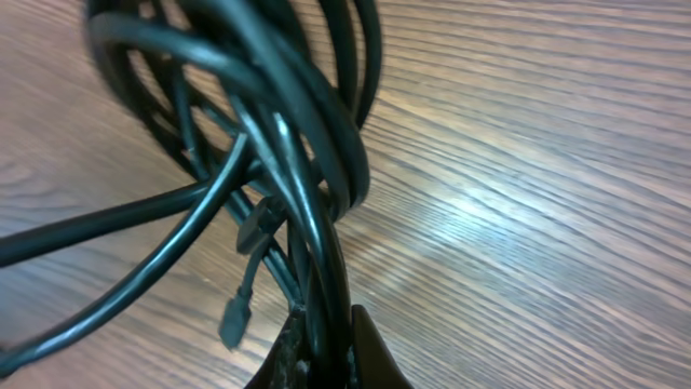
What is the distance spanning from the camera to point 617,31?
197 mm

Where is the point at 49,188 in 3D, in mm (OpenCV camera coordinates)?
(-246, -3, 291)

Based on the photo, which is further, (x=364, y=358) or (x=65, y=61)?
(x=65, y=61)

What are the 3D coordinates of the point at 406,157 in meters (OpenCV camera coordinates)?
(0.039, -0.022, 0.215)

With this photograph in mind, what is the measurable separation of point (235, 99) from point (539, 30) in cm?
21.1

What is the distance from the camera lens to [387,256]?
0.677 feet

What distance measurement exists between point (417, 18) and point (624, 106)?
0.431 ft

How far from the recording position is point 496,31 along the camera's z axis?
215 millimetres

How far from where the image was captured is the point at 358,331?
0.247ft

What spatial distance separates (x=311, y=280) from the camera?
7.9 centimetres

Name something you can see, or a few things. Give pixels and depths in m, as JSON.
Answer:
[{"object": "loose plug", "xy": [232, 319], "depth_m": 0.219}]

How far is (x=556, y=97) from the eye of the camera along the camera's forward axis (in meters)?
0.20

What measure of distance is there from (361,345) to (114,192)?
27.3 centimetres

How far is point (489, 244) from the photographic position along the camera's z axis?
19.3 cm

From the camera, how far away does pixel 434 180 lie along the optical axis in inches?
8.17

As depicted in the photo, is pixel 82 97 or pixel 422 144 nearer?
pixel 422 144

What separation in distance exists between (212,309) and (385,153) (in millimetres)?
152

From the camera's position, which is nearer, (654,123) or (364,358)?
(364,358)
